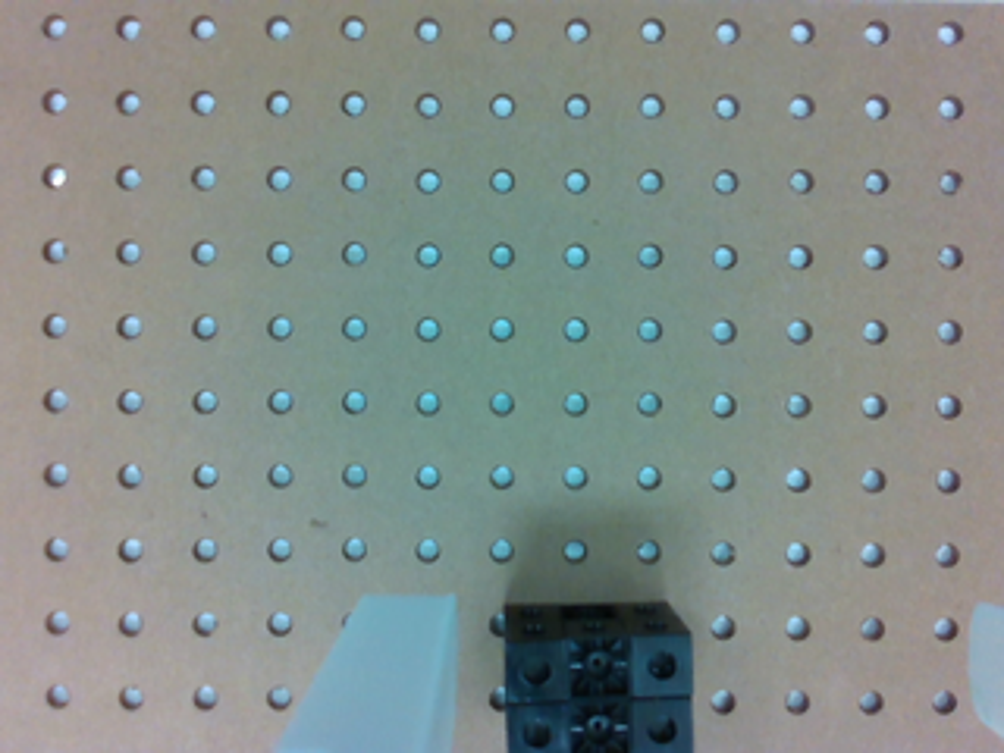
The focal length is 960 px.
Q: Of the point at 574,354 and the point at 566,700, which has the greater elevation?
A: the point at 566,700
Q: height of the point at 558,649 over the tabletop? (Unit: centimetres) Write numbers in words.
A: four centimetres
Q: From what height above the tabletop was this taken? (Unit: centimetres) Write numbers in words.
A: thirty-three centimetres
